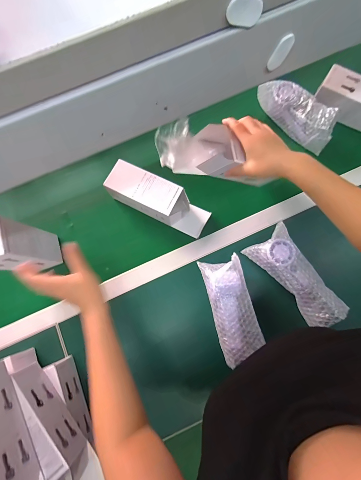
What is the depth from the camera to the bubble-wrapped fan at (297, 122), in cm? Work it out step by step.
Edges: (257, 90), (331, 135)
True size parallel to the image plane ≈ 20.7 cm
Size in pixels = √((331 - 257)² + (135 - 90)²) = 87 px
Focal length ≈ 230 px
Distance from the camera = focal length · true size / size in pixels = 230 · 20.7 / 87 = 54.7 cm
